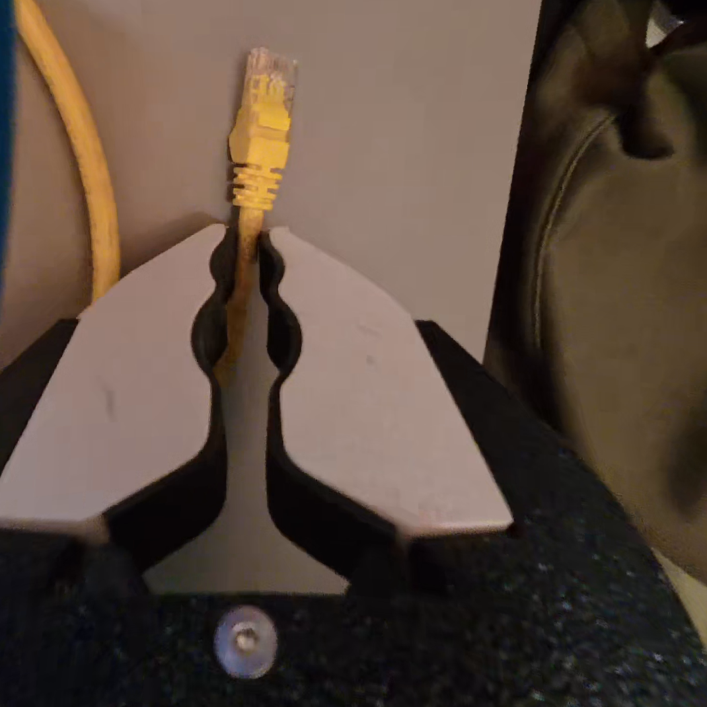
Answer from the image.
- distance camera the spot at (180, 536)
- Roughly 74 millimetres
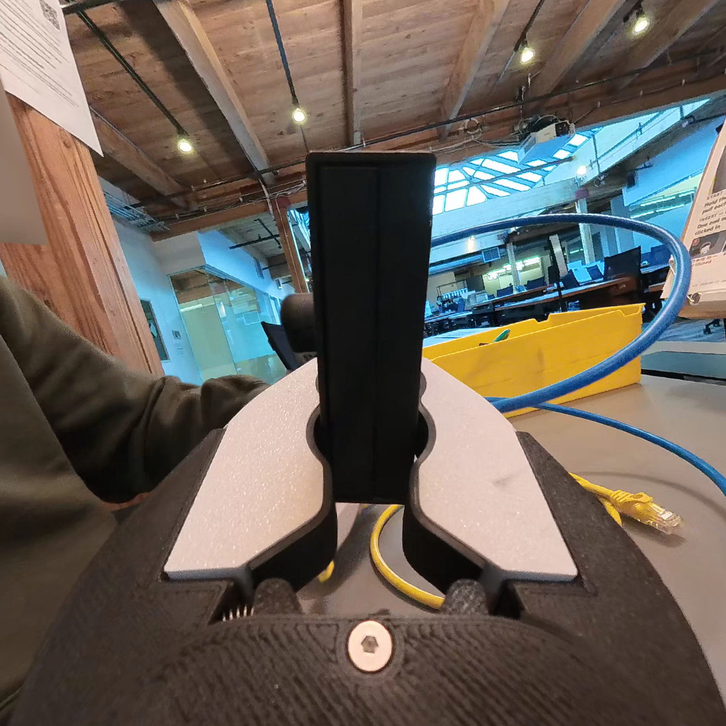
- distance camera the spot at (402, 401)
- Roughly 89 millimetres
